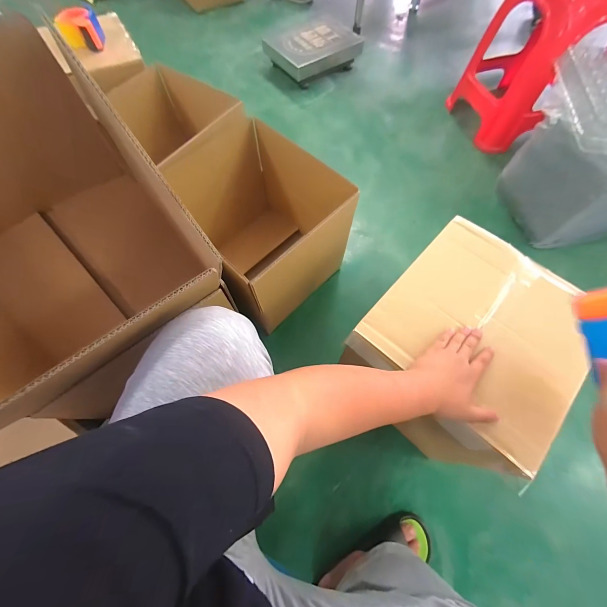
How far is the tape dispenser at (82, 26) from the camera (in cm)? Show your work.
Endpoints: (57, 29), (102, 29)
True span ≈ 12.9 cm
Span in pixels = 102 - 57 = 45 px
Focal length ≈ 280 px
Distance = focal length * true span / span in pixels = 280 * 12.9 / 45 = 80.3 cm
